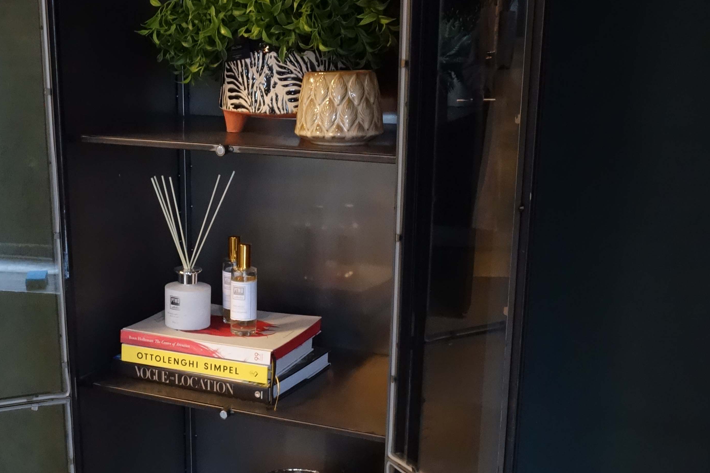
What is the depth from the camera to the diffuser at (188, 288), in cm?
180.4
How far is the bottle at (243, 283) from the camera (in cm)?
178.0
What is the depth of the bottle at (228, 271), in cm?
184.7
